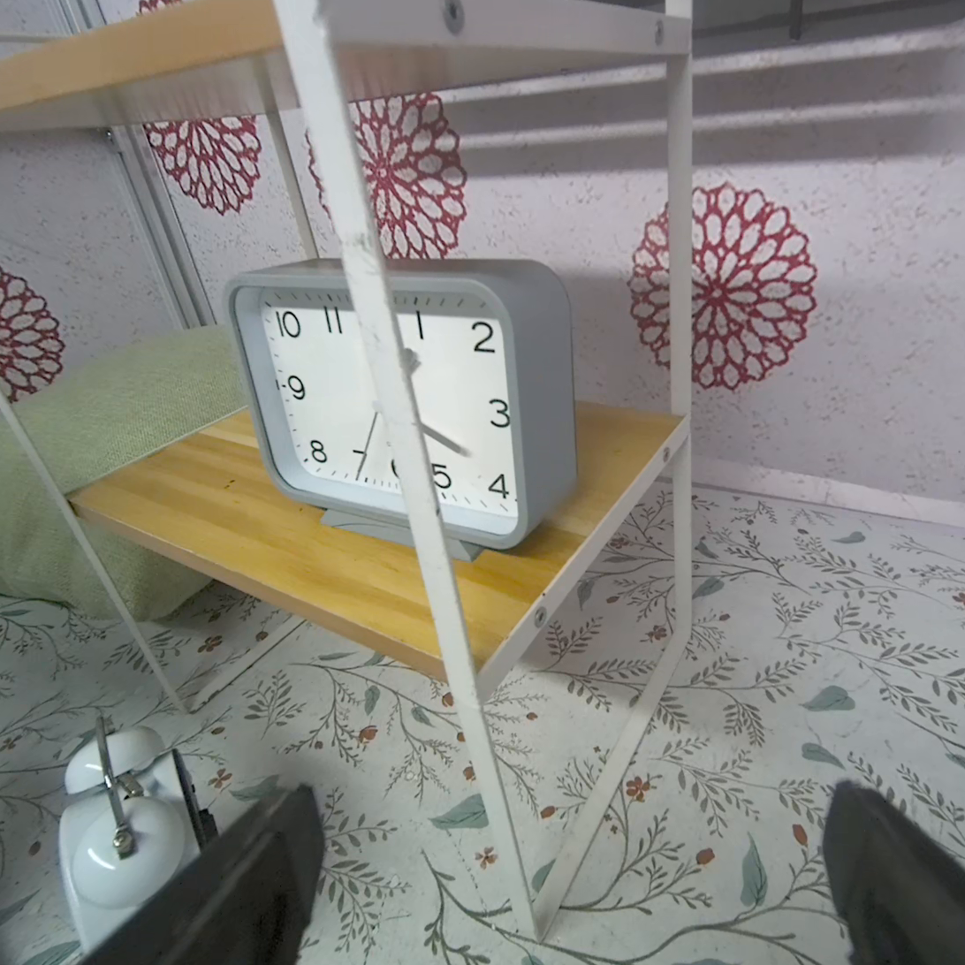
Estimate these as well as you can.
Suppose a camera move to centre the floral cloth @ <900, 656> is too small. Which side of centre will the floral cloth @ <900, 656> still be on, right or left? right
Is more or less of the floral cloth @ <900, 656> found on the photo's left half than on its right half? less
